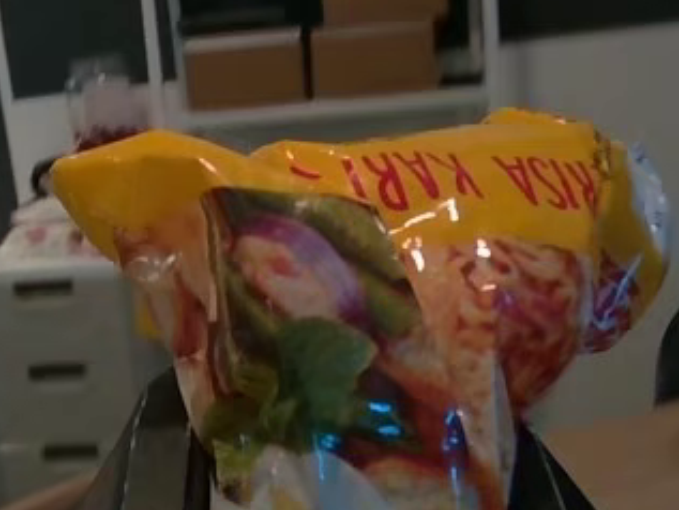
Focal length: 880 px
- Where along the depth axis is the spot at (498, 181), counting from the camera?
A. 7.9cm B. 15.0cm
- A. 7.9cm
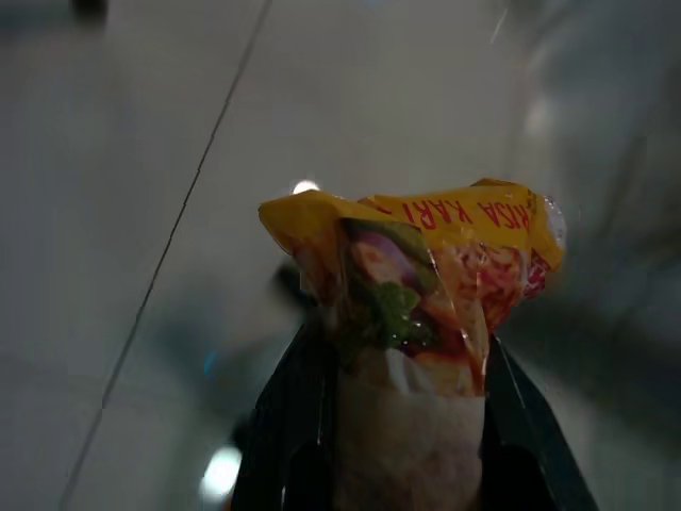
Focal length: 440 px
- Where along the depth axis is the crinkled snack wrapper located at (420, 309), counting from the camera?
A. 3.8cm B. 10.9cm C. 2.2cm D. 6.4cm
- D. 6.4cm
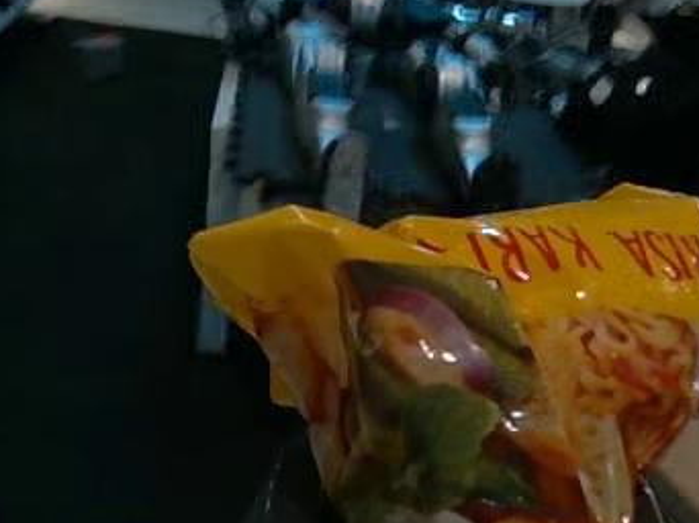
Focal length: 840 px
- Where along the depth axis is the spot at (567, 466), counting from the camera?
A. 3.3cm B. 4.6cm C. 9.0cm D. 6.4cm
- D. 6.4cm
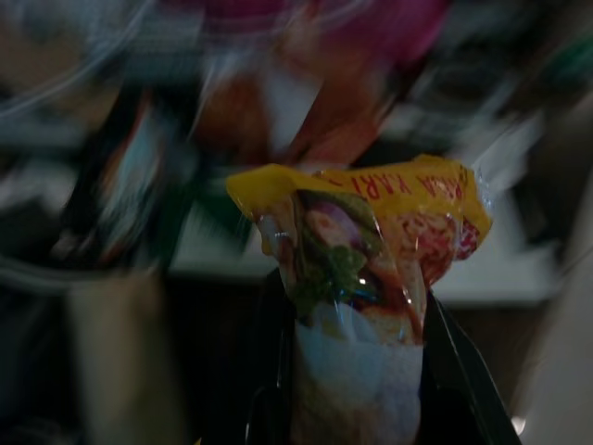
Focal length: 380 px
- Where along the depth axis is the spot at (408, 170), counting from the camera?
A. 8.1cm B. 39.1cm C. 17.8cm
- A. 8.1cm
